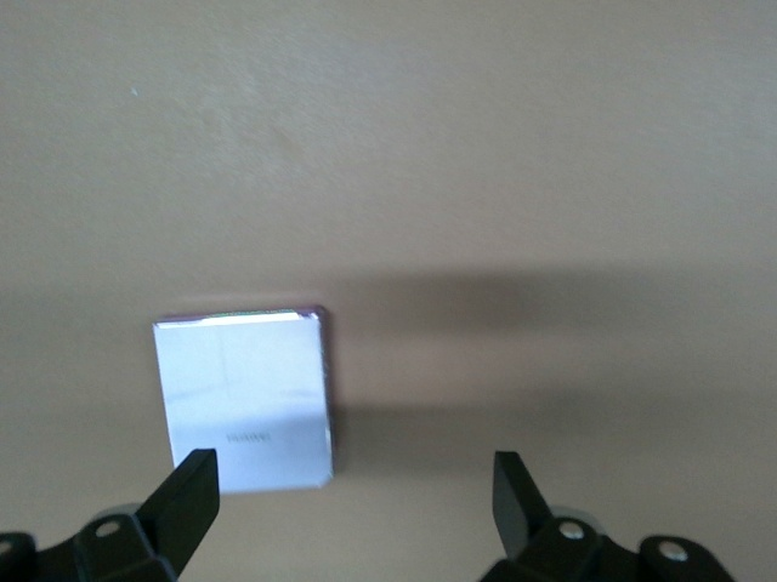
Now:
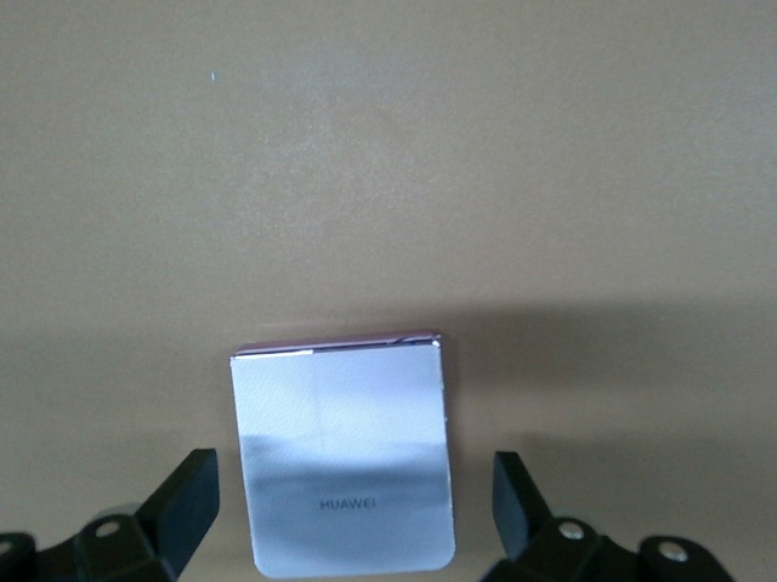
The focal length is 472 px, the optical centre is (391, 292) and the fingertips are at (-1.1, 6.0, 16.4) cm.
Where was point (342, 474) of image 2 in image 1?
[243, 415]
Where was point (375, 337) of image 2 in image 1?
[270, 311]
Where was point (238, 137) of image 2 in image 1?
[158, 144]
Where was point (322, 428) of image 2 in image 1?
[227, 380]
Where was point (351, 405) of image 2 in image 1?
[250, 363]
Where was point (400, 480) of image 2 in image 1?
[288, 419]
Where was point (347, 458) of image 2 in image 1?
[247, 403]
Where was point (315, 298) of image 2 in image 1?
[224, 277]
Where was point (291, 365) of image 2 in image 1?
[203, 333]
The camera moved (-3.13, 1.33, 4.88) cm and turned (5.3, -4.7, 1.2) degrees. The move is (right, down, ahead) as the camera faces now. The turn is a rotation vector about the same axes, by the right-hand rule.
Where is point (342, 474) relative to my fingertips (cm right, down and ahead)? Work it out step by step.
Same point in image 1: (243, 415)
Lens distortion: small
Without the rotation = (243, 415) rotated by (-5.3, 4.7, -1.2) degrees = (284, 462)
Disparity in x = 284 - 342 = -58 px
Pixels from centre = 284 - 391 = -107 px
Depth = (focal length * move right - pixels from centre * move ahead) / disparity = (472 * (-3.13) - (-107) * 4.88) / (-58) = (-1477.36 - (-522.16)) / (-58) = -955.2 / (-58) = 16.5 cm
Right of the camera = (x - centre x) * depth / focal length = (342 - 391) * 16.5 / 472 = -1.7 cm
Down from the camera = (y - centre y) * depth / focal length = (474 - 292) * 16.5 / 472 = 6.4 cm
Offset = (right, down, depth) - fingertips = (-1.7, 6.4, 16.5) - (-1.1, 6.0, 16.4) = (-0.6, 0.4, 0.1) cm
Between the fingers? yes
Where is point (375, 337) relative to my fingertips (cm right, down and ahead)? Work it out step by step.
Same point in image 1: (270, 311)
Lens distortion: small
Without the rotation = (270, 311) rotated by (-5.3, 4.7, -1.2) degrees = (311, 356)
Disparity in x = 311 - 375 = -64 px
Pixels from centre = 311 - 391 = -80 px
Depth = (focal length * move right - pixels from centre * move ahead) / disparity = (472 * (-3.13) - (-80) * 4.88) / (-64) = (-1477.36 - (-390.4)) / (-64) = -1086.96 / (-64) = 17.0 cm
Right of the camera = (x - centre x) * depth / focal length = (375 - 391) * 17.0 / 472 = -0.6 cm
Down from the camera = (y - centre y) * depth / focal length = (337 - 292) * 17.0 / 472 = 1.6 cm
Offset = (right, down, depth) - fingertips = (-0.6, 1.6, 17.0) - (-1.1, 6.0, 16.4) = (0.5, -4.4, 0.6) cm
Between the fingers? no
